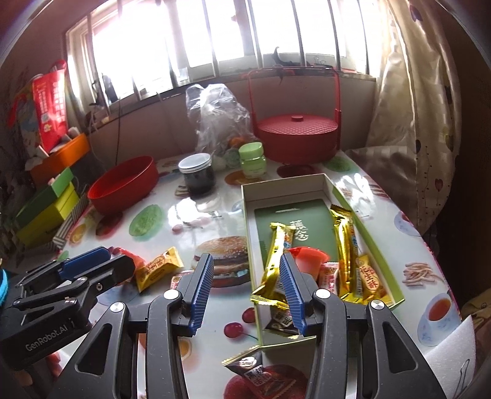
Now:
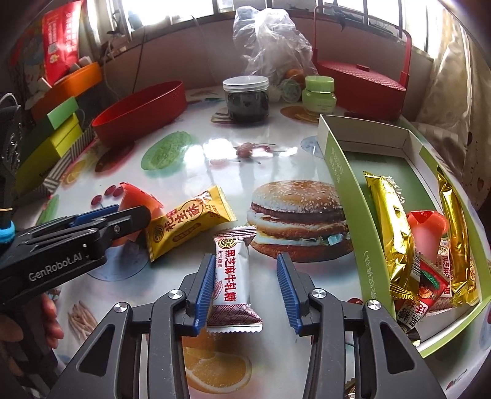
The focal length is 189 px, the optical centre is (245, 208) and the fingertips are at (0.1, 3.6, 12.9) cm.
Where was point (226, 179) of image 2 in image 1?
[181, 241]
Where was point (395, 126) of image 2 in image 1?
[310, 175]
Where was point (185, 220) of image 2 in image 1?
[155, 268]
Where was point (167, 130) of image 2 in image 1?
[145, 203]
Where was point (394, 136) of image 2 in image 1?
[311, 183]
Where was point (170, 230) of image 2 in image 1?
[148, 274]
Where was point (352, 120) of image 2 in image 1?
[266, 183]
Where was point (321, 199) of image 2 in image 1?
[237, 248]
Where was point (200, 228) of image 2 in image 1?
[165, 272]
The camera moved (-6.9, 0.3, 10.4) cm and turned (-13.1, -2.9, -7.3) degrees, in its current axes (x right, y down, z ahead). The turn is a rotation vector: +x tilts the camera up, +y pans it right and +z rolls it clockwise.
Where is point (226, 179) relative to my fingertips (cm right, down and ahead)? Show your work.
Same point in image 1: (181, 241)
Lens distortion: too large to triangulate
Estimated depth ≈ 18.7 cm
Right of the camera = (x − centre x) × depth ÷ focal length = (226 − 245) × 18.7 ÷ 189 = -1.9 cm
Down from the camera = (y − centre y) × depth ÷ focal length = (179 − 208) × 18.7 ÷ 189 = -2.9 cm
From the fingertips = (right, down, depth) − fingertips = (-1.9, -2.9, 18.7) − (0.1, 3.6, 12.9) = (-2.0, -6.5, 5.8) cm
Would closing now pinch that exact spot? no
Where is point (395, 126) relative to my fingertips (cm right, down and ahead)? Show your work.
Same point in image 1: (310, 175)
Lens distortion: too large to triangulate
Estimated depth ≈ 17.8 cm
Right of the camera ≈ 20.4 cm
Down from the camera ≈ -11.1 cm
From the fingertips = (right, down, depth) − fingertips = (20.4, -11.1, 17.8) − (0.1, 3.6, 12.9) = (20.3, -14.7, 4.9) cm
Would closing now pinch that exact spot? no
